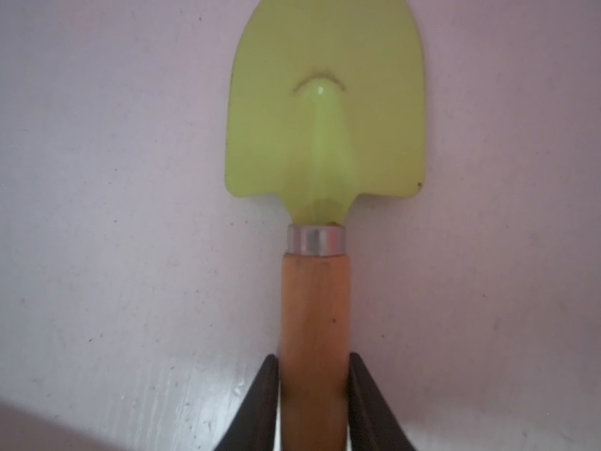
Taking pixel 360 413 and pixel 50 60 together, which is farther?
pixel 50 60

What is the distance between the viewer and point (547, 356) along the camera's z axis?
8.8cm

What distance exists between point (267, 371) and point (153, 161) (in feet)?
0.29

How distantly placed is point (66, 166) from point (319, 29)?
116 mm

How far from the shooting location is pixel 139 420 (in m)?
0.11

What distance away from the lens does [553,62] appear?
0.09 m

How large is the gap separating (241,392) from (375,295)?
6.4 centimetres

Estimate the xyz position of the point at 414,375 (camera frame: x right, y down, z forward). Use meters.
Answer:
(0.043, 0.053, 0.094)

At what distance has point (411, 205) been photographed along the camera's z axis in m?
0.09

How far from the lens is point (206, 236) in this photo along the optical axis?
0.10 meters

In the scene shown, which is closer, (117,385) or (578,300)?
(578,300)

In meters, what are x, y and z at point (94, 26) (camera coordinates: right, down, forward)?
(-0.088, -0.079, 0.111)

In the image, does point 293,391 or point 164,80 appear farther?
point 164,80

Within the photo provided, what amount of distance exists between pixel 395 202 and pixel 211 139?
3.02 inches

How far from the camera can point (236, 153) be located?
0.09m

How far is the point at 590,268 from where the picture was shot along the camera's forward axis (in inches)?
3.39

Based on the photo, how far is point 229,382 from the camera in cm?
10.3

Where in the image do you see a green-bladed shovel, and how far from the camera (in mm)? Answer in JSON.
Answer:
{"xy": [325, 117], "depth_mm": 79}
